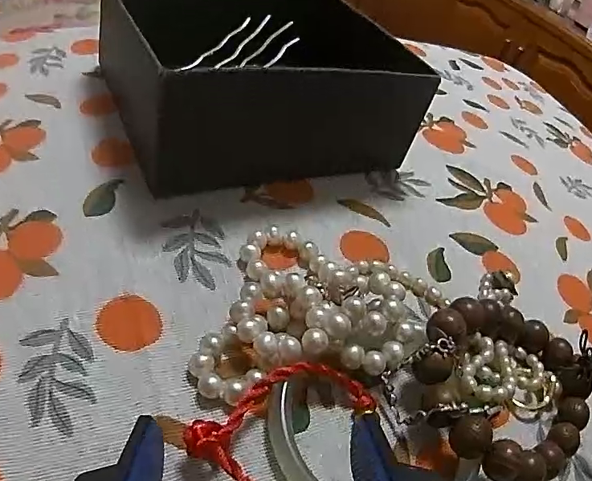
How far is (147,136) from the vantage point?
181 millimetres

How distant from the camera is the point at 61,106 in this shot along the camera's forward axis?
22.3 cm

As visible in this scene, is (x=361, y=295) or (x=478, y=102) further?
(x=478, y=102)

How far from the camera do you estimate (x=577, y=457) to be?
15.6cm

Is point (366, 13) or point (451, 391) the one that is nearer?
point (451, 391)

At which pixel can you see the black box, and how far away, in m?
(259, 111), 0.181 m

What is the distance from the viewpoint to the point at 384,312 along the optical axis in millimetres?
154

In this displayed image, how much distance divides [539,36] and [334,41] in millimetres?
1347

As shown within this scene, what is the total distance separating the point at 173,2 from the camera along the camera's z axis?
9.78 inches

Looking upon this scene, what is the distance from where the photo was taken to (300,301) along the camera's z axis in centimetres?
15.0

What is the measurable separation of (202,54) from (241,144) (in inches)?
4.61

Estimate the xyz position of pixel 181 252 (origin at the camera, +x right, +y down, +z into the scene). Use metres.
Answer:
(-0.041, 0.004, 0.175)

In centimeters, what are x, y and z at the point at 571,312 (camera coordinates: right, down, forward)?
(13.5, 3.1, 21.3)

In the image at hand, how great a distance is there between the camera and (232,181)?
203mm

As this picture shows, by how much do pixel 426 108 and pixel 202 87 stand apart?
4.31 inches

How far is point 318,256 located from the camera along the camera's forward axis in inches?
7.24

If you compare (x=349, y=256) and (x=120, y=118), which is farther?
(x=120, y=118)

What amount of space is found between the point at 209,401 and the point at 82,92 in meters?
0.182
